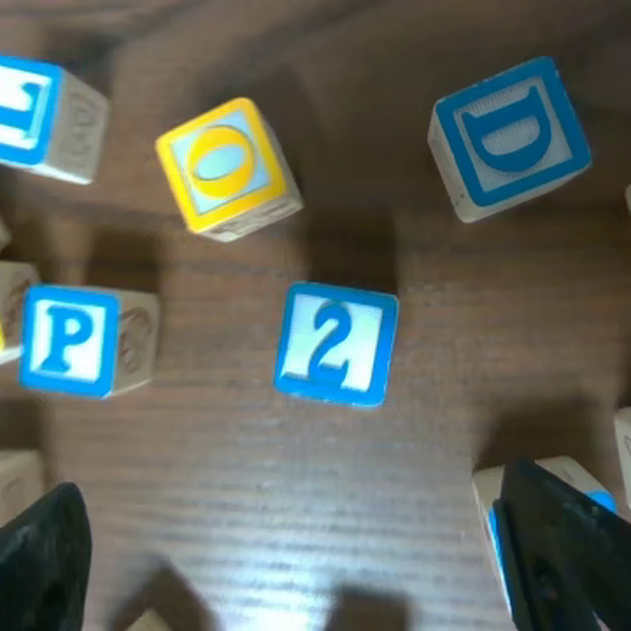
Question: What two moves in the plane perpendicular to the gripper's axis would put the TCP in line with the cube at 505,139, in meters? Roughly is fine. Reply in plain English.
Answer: The alignment correction needed for the cube at 505,139 in the gripper frame is 0.06 meters right and 0.05 meters up.

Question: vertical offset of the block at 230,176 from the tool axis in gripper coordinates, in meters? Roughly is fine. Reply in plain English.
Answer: The gripper's vertical error to the block at 230,176, expressed in its own frame, is 0.04 meters up.

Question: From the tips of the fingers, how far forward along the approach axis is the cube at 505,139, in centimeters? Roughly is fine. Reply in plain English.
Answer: The cube at 505,139 lies ahead of the gripper tips, along the gripper axis, by 7 centimeters.

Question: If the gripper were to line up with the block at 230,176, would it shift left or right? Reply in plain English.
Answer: To reach the block at 230,176, the hand has to go left.

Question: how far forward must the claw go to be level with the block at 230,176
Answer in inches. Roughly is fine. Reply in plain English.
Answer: For the fingertips to be even with the block at 230,176, the arm must advance 3 inches.

